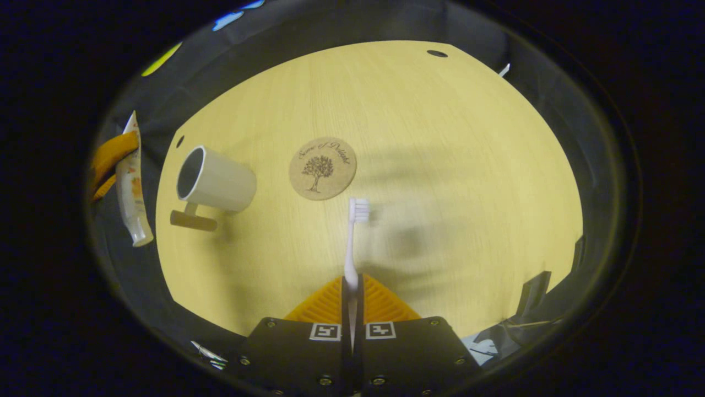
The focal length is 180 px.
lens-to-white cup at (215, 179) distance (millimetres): 160
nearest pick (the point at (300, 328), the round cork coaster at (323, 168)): point at (300, 328)
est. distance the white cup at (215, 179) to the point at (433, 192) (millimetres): 258
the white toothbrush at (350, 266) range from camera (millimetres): 143
